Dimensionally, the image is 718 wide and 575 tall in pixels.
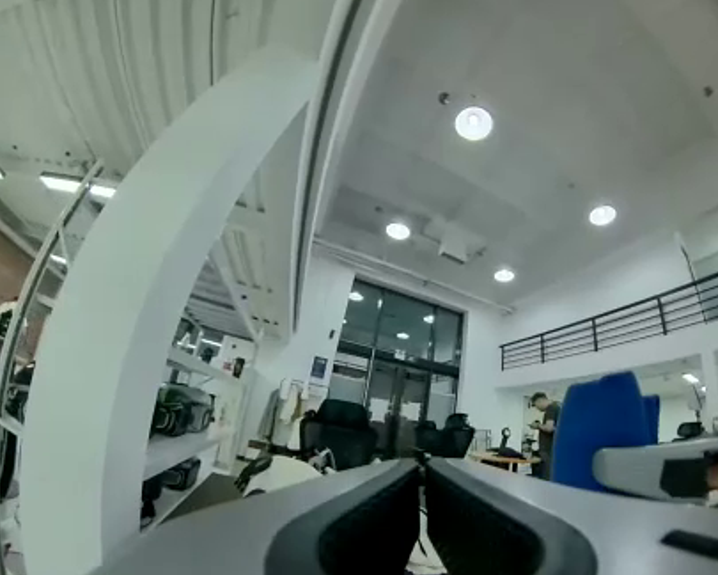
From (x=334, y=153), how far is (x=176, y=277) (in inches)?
173.72

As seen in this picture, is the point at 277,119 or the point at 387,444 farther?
the point at 387,444

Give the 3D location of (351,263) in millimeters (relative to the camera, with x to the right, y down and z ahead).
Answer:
(-187, -615, 6945)

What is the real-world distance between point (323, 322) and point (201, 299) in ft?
15.27

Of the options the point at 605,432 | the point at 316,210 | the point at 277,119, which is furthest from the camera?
the point at 316,210

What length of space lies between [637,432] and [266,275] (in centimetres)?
405.2

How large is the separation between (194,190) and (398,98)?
15.935 ft

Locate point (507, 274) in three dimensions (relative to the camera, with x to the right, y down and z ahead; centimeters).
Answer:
(373.6, -43.2, 612.2)

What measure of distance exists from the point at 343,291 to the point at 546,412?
17.083 ft

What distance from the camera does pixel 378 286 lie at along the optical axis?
743.3 centimetres

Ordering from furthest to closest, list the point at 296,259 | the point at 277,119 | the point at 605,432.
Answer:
1. the point at 296,259
2. the point at 277,119
3. the point at 605,432

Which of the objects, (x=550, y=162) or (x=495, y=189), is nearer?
(x=550, y=162)

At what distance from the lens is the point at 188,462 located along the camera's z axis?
1.50 meters

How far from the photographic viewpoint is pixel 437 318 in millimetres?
7458

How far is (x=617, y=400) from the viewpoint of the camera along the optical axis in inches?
4.29

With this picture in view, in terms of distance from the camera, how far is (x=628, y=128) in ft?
9.51

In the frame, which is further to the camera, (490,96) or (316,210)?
(490,96)

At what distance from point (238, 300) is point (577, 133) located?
18.512 ft

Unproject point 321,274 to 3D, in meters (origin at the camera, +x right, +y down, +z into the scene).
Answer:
(-0.928, -0.337, 6.802)

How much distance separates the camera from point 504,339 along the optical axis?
23.457ft

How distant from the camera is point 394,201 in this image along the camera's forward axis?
6.33 meters

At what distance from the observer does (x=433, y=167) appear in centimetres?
532.7

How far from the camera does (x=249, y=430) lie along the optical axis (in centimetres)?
497.0
